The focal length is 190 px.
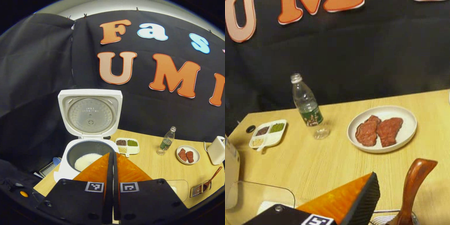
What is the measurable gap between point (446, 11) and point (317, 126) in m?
0.63

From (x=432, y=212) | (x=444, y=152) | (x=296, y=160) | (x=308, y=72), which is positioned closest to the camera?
(x=432, y=212)

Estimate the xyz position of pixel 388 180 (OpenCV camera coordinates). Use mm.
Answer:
(102, 175, 393)

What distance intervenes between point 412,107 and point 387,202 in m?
0.40

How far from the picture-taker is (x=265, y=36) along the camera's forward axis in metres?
0.77

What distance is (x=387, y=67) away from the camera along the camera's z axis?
70.3 centimetres

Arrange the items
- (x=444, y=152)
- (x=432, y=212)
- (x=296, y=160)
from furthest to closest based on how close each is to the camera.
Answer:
(x=296, y=160) → (x=444, y=152) → (x=432, y=212)

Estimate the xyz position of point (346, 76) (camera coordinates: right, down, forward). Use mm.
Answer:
(35, -169, 780)

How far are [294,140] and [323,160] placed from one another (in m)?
0.19

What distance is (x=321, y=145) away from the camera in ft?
1.93

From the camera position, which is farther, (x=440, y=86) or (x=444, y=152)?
(x=440, y=86)

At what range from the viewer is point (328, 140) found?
0.60 metres

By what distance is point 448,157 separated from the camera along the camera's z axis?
376 mm

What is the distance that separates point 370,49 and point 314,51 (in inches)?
9.33

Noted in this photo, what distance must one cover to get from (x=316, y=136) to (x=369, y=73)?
0.35 metres

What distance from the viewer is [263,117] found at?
3.100 feet

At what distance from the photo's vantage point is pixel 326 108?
80.5 centimetres

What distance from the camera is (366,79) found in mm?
767

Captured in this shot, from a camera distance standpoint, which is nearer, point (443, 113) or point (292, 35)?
point (443, 113)

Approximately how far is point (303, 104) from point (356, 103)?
0.28 metres

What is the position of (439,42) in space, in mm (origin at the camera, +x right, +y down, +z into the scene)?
(360, -300, 578)

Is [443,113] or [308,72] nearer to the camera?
[443,113]

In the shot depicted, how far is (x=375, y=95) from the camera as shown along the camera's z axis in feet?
2.64
